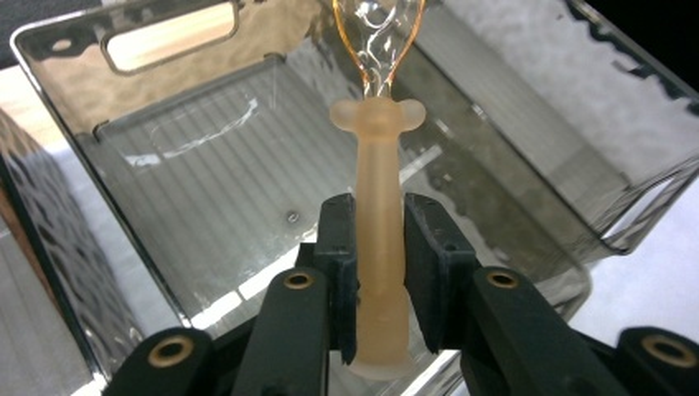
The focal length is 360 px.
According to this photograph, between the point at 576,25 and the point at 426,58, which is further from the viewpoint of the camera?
the point at 576,25

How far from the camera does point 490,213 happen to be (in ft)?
0.641

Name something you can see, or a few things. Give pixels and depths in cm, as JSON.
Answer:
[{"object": "translucent amber plastic whisk", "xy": [379, 205], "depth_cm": 8.2}]

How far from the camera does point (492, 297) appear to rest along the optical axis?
0.063 meters

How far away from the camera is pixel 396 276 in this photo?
0.084 metres

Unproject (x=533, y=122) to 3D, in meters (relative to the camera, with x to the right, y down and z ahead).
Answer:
(0.159, -0.065, 0.308)

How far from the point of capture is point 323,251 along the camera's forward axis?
0.238 feet

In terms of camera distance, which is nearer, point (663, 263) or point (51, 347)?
point (51, 347)

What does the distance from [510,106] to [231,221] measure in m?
0.251

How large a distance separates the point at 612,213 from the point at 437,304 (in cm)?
25.1

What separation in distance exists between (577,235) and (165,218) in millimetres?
233

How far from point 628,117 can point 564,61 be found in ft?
0.217

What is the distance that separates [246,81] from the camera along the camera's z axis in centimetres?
27.5

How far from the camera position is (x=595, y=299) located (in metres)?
0.247

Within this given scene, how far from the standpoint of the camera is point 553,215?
182 mm

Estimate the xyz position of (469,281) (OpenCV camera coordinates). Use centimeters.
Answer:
(2.4, 1.6, 7.0)

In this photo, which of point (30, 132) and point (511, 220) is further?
point (30, 132)

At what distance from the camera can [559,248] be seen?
17.0cm
